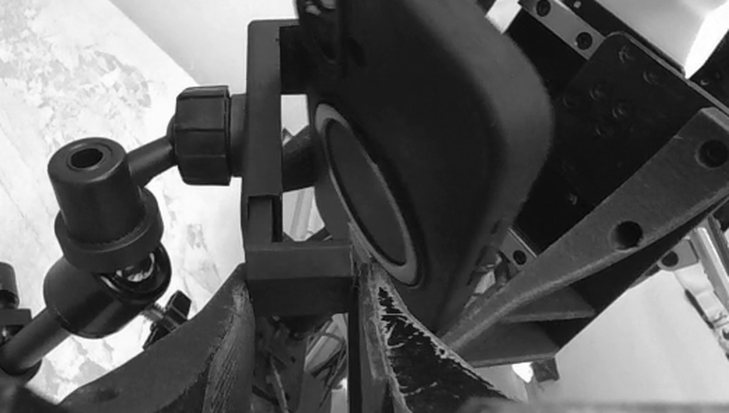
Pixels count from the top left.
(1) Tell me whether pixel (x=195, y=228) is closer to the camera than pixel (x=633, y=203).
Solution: no
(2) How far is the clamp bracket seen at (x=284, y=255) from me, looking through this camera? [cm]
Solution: 13.6
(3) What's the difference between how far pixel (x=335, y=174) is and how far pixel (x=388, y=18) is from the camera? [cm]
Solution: 7.4
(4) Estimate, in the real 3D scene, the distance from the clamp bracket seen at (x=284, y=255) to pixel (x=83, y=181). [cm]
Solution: 6.2
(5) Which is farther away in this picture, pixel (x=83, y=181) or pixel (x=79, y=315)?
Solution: pixel (x=79, y=315)
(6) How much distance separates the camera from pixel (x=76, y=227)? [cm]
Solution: 16.7
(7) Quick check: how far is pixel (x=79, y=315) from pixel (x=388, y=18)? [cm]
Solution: 15.3
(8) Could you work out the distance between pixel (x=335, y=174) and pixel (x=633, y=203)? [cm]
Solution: 8.8
